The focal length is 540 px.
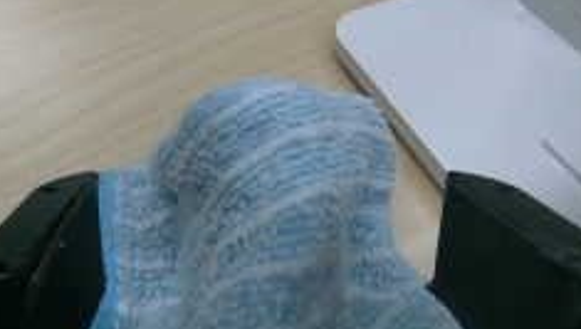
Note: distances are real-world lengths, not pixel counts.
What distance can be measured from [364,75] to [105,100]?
106 millimetres

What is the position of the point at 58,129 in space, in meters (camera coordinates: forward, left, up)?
(0.202, 0.091, 0.014)

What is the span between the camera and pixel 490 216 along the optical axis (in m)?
0.088

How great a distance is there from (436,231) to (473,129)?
0.042 metres

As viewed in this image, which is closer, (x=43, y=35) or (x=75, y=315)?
(x=75, y=315)

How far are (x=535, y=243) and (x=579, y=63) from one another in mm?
183

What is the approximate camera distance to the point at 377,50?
0.754 feet

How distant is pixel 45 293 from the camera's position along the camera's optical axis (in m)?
0.070

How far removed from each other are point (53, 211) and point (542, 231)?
7.3 cm

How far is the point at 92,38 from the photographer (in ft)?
0.768

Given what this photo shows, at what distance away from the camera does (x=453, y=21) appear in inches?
9.60

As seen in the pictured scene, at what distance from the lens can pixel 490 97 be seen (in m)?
0.218

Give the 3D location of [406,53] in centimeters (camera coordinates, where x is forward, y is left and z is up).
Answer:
(22.9, -4.7, 4.6)

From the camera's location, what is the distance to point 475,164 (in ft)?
0.646

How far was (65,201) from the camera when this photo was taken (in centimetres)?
8.3

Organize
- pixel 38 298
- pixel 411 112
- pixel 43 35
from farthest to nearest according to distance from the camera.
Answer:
pixel 43 35
pixel 411 112
pixel 38 298

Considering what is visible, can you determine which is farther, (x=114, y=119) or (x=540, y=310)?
(x=114, y=119)

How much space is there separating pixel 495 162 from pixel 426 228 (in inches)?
1.35

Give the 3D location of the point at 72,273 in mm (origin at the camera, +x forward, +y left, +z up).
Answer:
(80, 34, -17)

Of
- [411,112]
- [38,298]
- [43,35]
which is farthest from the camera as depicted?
[43,35]

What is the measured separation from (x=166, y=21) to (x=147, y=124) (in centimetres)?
6.4

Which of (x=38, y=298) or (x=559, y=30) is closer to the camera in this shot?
(x=38, y=298)

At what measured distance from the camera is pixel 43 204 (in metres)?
0.082
